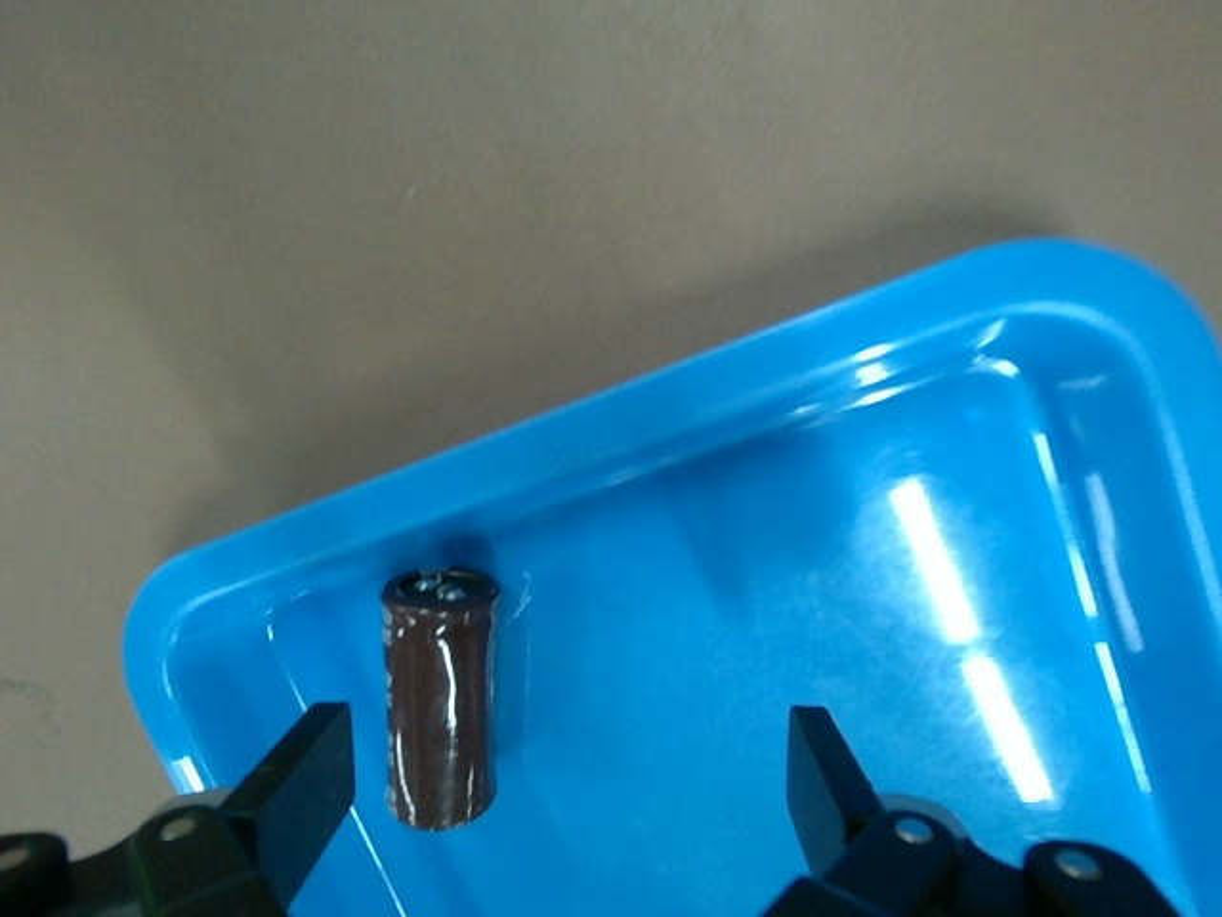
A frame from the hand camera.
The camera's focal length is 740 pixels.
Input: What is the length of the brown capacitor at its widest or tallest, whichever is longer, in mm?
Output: approximately 66 mm
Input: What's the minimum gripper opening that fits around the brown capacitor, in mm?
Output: approximately 25 mm
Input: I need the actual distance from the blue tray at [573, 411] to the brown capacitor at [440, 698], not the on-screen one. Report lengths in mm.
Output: approximately 81 mm
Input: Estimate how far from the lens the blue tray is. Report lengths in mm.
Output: approximately 155 mm
